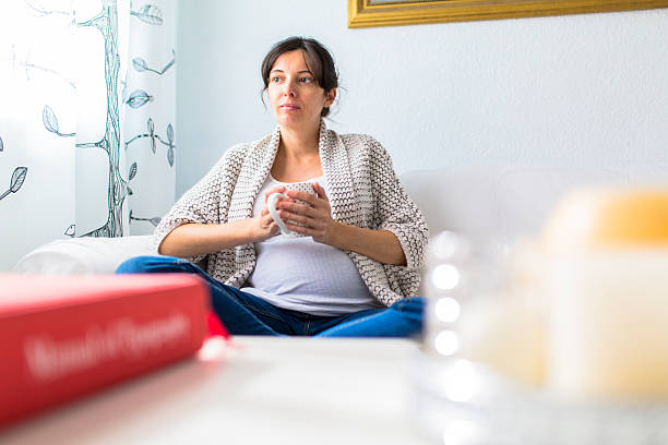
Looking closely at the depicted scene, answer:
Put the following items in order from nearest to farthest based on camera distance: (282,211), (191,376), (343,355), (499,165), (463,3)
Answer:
(191,376) < (343,355) < (282,211) < (499,165) < (463,3)

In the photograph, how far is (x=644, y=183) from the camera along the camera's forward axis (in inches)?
9.2

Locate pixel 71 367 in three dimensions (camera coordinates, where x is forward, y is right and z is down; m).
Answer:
(0.29, -0.13, 0.07)

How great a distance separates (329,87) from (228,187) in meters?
0.39

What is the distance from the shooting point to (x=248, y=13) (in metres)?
2.08

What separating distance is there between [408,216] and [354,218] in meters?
0.14

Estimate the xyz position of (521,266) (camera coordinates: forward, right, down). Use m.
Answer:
(0.24, 0.07, 0.02)

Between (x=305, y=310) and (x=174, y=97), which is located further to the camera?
(x=174, y=97)

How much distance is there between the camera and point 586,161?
6.01 ft

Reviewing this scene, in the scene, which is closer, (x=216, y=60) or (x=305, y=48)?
(x=305, y=48)

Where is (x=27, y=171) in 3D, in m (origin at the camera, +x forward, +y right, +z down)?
(1.41, -0.72, -0.12)

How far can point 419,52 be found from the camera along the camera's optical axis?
1938 millimetres

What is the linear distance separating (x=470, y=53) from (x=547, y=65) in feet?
0.77

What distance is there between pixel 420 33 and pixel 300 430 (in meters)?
1.81

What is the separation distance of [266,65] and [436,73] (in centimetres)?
58

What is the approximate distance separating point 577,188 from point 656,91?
1820mm

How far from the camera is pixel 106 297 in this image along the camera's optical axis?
1.04 feet

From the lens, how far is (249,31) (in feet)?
6.85

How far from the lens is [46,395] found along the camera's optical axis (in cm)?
28

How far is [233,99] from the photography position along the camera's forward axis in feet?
6.92

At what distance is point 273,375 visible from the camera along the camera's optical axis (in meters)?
0.40

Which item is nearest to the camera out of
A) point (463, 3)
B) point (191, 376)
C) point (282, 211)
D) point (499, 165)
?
point (191, 376)

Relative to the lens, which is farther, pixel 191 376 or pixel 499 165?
pixel 499 165
